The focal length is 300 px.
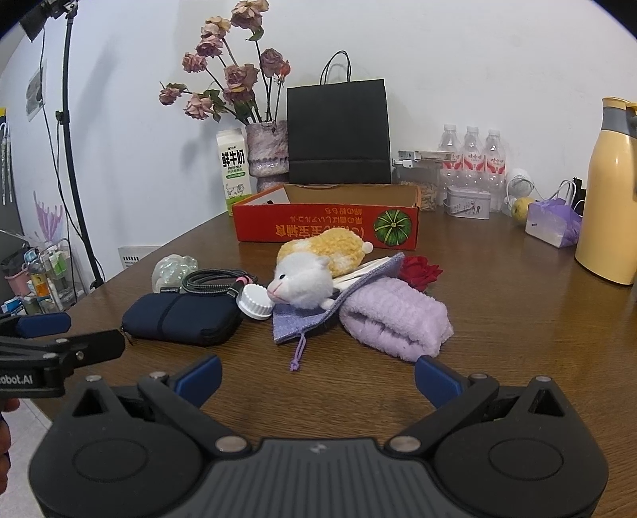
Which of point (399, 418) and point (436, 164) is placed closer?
point (399, 418)

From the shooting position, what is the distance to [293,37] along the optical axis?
2.037 feet

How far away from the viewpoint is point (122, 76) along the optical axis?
76.9 cm

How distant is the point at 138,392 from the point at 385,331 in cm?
20.2

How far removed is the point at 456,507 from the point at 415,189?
65.0cm

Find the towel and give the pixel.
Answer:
(396, 317)

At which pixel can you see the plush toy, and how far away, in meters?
[315,269], 0.272 meters

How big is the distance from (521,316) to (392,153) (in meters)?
0.60

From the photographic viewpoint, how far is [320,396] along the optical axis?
8.28 inches

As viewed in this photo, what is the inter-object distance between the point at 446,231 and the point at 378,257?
0.19 meters

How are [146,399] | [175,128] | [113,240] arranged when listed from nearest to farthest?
[146,399], [175,128], [113,240]

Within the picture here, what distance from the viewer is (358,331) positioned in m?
0.26

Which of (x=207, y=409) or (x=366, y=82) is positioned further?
(x=366, y=82)

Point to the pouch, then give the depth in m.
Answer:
(181,319), 0.267 m

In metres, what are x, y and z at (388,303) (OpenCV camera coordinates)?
(0.057, 0.013, 0.242)

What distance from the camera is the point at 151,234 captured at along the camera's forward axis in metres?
1.09

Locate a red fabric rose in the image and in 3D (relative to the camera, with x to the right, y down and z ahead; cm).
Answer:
[420,271], at (11.1, -1.8, 31.4)

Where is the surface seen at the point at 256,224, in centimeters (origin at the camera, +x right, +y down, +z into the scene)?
(-11.2, -11.2, 51.0)

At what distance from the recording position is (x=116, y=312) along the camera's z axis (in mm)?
338

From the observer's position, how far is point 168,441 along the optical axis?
5.1 centimetres

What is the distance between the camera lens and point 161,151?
2.949 ft
